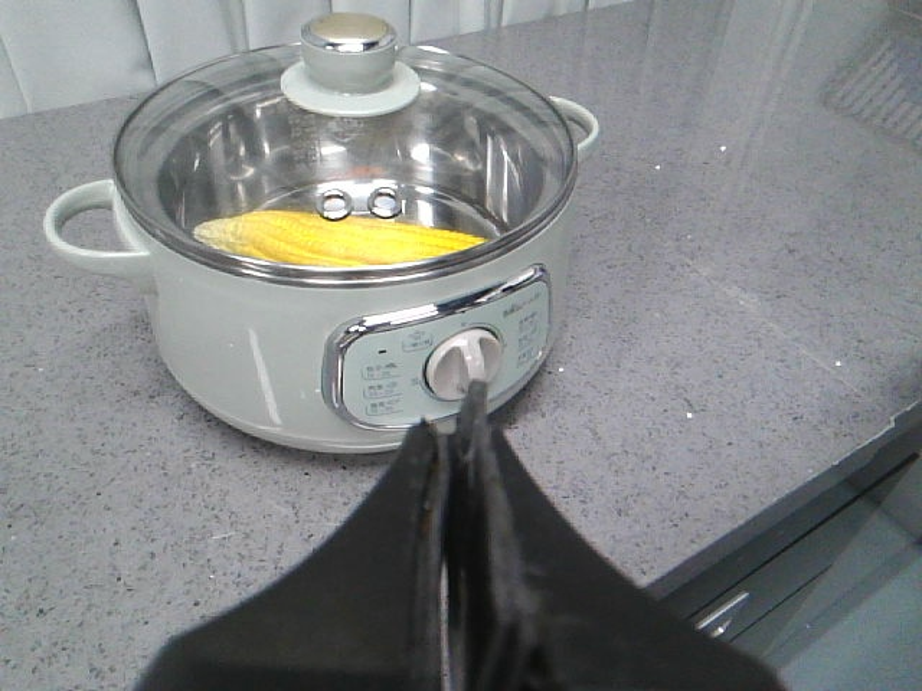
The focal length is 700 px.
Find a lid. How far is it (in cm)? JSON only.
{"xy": [270, 140], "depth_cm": 44.5}
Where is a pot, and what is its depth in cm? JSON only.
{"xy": [321, 359], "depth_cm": 31.3}
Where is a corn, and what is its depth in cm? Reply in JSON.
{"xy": [277, 236], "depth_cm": 38.4}
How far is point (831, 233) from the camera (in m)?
0.560
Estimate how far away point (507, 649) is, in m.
0.065
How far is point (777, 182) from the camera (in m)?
0.616
